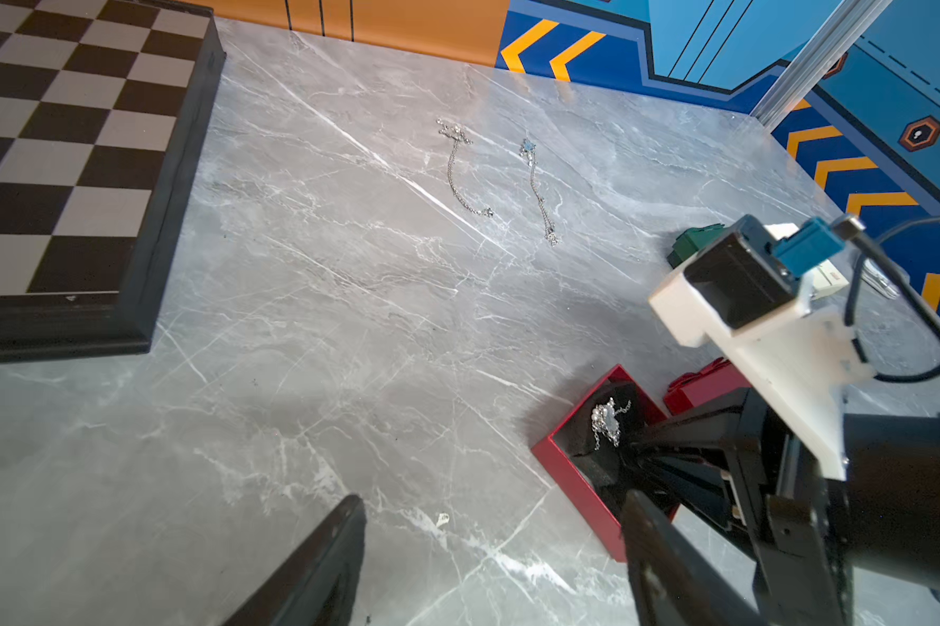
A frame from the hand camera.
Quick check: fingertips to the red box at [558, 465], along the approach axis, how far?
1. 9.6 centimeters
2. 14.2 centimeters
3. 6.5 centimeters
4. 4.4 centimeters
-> 1
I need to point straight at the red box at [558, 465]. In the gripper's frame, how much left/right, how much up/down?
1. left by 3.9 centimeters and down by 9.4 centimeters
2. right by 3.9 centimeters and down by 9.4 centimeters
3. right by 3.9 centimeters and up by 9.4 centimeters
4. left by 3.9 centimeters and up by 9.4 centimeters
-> 2
